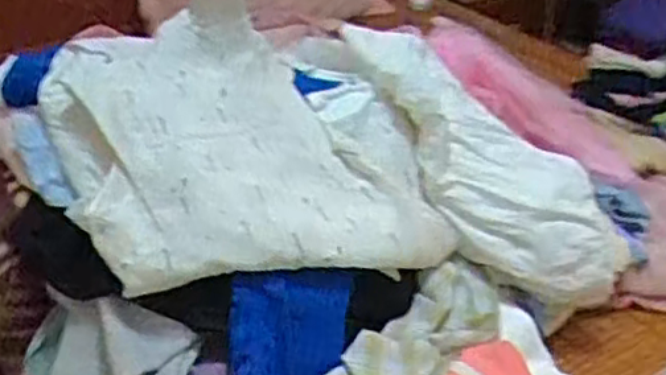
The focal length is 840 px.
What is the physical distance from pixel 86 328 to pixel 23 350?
16.5cm

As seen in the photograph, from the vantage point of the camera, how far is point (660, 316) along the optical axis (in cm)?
133.7

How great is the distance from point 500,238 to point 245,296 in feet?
1.251

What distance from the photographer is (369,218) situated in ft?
3.613

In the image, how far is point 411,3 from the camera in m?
2.307

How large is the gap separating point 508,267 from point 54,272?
628 millimetres

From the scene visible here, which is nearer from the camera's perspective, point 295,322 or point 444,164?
point 295,322

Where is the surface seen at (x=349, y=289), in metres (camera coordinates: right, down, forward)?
(0.021, 0.131, 1.074)

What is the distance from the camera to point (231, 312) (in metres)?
1.014

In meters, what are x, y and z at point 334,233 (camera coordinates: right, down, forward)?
(0.002, 0.058, 1.070)

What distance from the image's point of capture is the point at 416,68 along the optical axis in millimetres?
1277

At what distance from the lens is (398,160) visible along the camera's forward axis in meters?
1.215

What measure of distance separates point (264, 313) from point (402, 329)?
205 mm

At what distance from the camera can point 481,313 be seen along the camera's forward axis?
45.92 inches

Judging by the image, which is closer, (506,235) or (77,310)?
(77,310)

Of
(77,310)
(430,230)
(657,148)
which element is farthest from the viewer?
(657,148)

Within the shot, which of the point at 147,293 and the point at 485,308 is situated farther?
the point at 485,308

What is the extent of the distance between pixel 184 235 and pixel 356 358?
0.859 feet

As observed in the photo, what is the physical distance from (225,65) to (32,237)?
0.343m

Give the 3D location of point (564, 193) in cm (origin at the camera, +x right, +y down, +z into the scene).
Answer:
(33.3, 0.9, 122.5)

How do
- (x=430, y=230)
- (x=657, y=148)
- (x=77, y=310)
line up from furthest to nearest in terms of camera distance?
(x=657, y=148) → (x=430, y=230) → (x=77, y=310)

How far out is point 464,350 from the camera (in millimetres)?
1117

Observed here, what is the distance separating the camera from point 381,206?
3.704 ft
